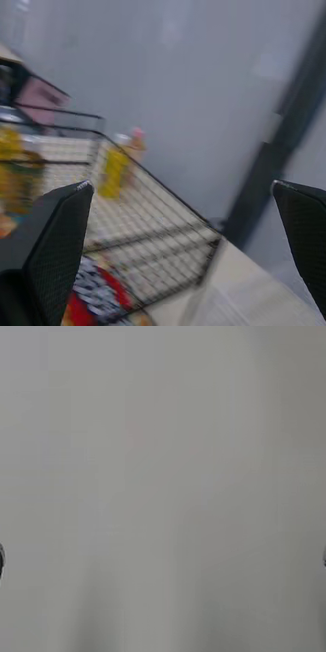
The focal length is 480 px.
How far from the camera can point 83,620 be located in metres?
0.155

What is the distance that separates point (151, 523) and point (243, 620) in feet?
0.160

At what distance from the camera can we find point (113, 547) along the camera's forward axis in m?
0.171

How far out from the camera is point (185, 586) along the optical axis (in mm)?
159

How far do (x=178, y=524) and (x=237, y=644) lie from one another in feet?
0.159

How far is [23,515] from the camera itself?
0.184 meters

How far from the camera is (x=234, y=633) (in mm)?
146

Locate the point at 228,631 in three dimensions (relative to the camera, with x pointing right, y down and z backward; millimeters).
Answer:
(20, 44, -147)

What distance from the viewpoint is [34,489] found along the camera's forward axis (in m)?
0.193

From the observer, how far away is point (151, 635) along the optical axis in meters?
0.150

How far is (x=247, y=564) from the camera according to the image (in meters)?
0.160

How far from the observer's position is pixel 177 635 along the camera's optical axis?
0.149 meters

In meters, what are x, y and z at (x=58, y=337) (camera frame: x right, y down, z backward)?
(-0.058, -0.084, -0.264)

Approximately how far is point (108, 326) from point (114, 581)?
6.30 inches

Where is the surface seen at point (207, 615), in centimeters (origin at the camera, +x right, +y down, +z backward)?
(1.4, 4.1, -15.2)
